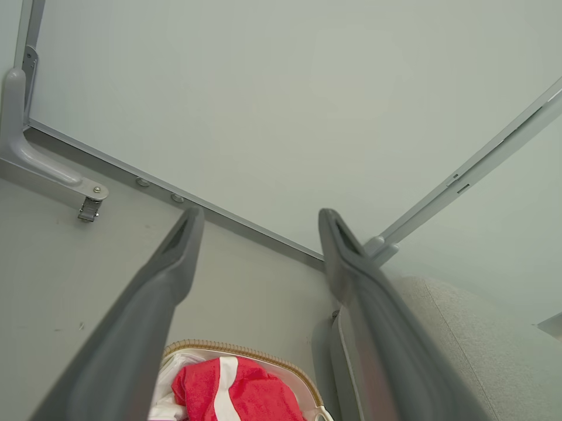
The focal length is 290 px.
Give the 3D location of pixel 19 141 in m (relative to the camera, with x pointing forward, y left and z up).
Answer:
(0.509, 0.527, 0.143)

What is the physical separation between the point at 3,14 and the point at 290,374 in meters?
0.744

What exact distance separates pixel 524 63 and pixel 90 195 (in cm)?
99.1

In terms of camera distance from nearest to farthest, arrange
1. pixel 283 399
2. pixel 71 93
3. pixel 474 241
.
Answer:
pixel 283 399 < pixel 71 93 < pixel 474 241

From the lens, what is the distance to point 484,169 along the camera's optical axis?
2.592 feet

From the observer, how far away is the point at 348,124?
27.06 inches

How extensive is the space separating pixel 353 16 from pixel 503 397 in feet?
2.331

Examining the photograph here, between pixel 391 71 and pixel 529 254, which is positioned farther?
pixel 529 254

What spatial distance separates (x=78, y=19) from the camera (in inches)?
20.15

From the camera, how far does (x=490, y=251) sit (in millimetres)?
980

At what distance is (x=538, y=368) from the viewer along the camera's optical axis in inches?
20.99

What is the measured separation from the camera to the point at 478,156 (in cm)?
77.0

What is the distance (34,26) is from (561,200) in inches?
55.73

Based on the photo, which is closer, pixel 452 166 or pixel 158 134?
pixel 158 134

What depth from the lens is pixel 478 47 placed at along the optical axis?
60.8 cm

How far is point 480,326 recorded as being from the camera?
55.3 cm

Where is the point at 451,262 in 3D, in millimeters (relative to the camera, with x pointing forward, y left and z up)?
(1000, -581, -177)

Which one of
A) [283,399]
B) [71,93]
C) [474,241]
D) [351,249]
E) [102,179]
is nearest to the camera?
[351,249]

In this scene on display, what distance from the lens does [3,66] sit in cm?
41.6

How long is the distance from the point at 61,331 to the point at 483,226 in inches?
44.27

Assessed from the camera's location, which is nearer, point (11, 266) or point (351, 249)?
point (351, 249)

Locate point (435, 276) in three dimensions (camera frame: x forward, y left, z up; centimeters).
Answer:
(103.9, -55.2, -23.7)

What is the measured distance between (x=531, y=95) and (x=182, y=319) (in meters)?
0.945
